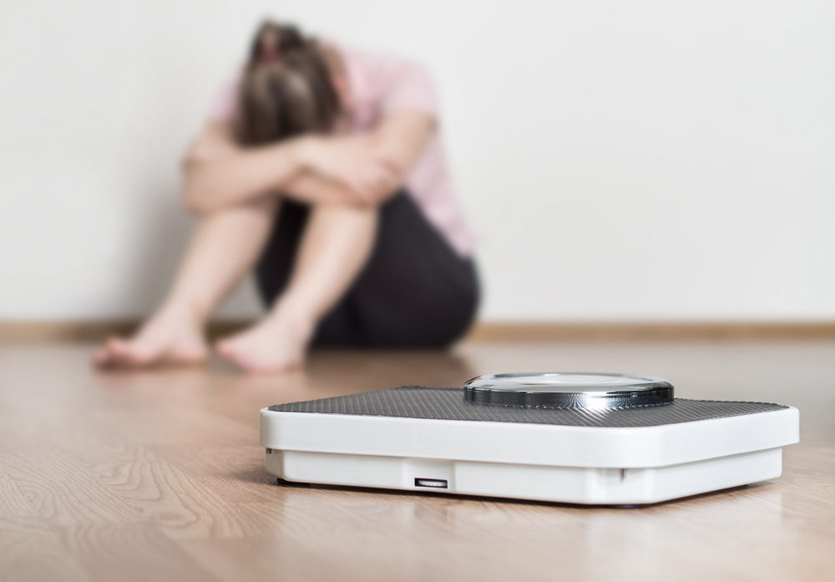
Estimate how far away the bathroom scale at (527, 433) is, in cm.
139.8
